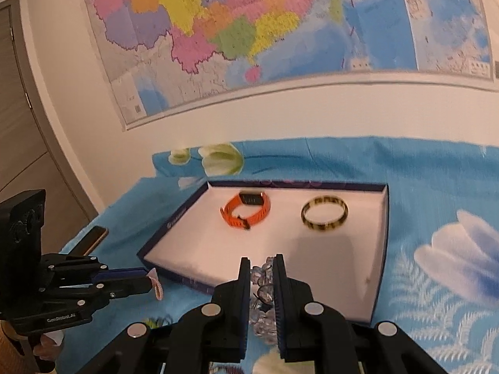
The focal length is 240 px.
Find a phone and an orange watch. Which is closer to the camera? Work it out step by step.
Phone: at (97, 234), depth ≈ 42.9 cm
Orange watch: at (261, 200), depth ≈ 34.7 cm
Depths: 34.7 < 42.9
Closer: orange watch
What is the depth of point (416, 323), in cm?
15.5
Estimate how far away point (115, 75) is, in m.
0.532
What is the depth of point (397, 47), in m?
0.246
